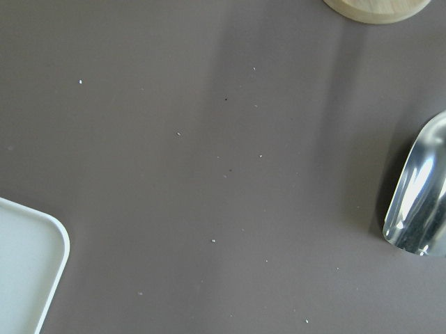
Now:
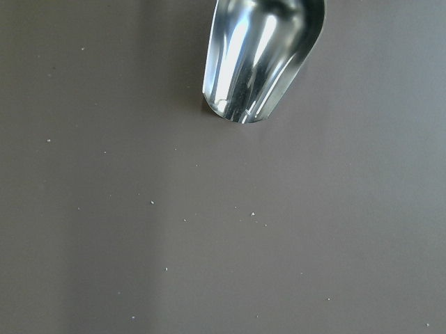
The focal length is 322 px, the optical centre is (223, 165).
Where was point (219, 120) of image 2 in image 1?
[385, 245]
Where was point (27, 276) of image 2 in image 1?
out of view
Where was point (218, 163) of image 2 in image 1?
[378, 289]
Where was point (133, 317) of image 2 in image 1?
out of view
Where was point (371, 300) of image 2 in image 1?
out of view
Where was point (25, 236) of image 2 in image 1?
out of view
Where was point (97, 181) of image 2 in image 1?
[254, 289]
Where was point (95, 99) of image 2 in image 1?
[265, 205]
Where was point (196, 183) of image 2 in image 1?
[353, 307]
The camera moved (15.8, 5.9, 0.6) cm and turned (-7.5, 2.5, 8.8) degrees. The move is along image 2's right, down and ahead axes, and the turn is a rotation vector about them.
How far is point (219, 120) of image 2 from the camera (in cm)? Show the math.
Same point in image 1: (385, 245)
Lens distortion: small
Corrected for the turn = (385, 245) rotated by (7.5, -2.5, -8.8) degrees = (372, 177)
Disparity in x = 372 − 219 = 153 px
Pixels from centre = 372 − 223 = 149 px
Depth = (focal length × move right − pixels from centre × move ahead) / disparity = (322 × 15.8 − 149 × 0.6) / 153 = (5087.6 − 89.4) / 153 = 4998.2 / 153 = 32.7 cm
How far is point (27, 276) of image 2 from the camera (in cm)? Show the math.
Same point in image 1: out of view, so can't triangulate
Depth ≈ 32.1 cm
